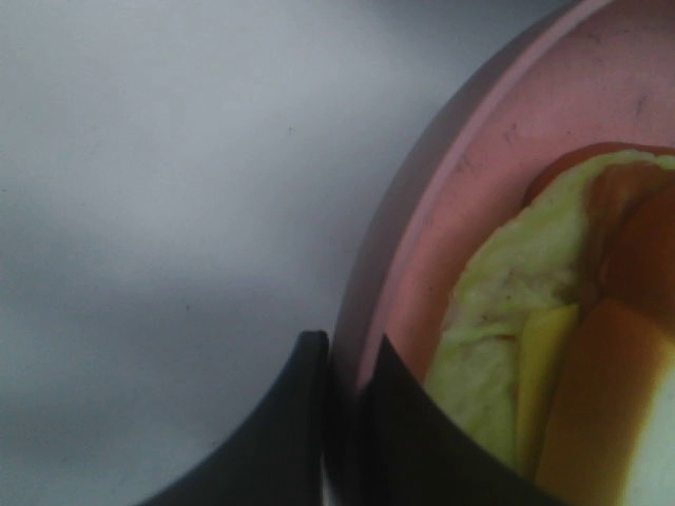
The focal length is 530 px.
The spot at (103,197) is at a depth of 20.4cm.
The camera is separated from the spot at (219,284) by 23.6cm.
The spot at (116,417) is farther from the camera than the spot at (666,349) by 12.8cm.
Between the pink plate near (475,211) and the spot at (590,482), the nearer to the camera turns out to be the spot at (590,482).
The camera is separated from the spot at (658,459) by 10.4cm.
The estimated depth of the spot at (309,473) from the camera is 6.6cm.
